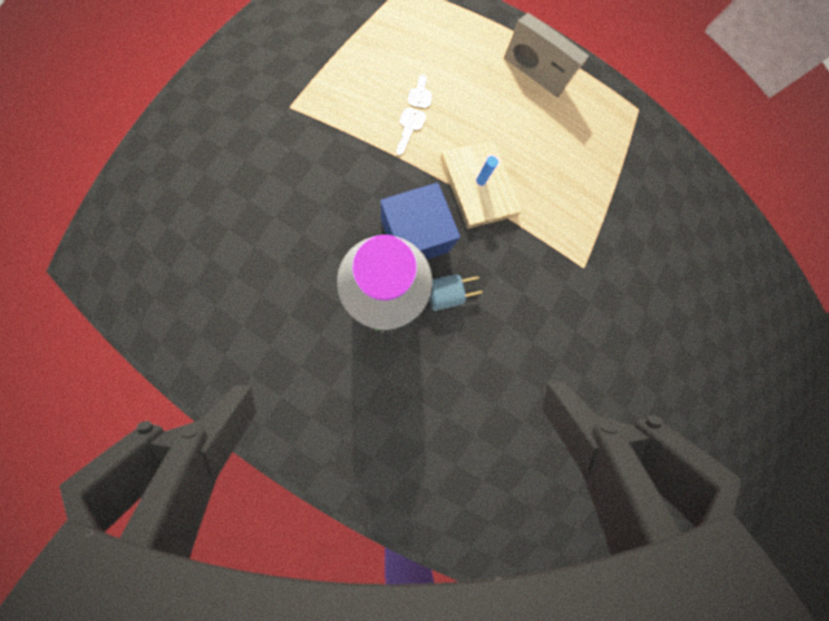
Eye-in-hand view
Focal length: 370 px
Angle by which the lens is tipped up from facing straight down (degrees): 6
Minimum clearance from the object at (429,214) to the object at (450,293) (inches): 0.8
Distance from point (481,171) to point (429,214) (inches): 2.7
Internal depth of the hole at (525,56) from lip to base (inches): 0.6
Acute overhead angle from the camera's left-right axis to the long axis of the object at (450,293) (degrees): 13
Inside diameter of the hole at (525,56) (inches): 1.3
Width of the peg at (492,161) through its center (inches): 0.4
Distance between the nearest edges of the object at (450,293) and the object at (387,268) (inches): 0.4
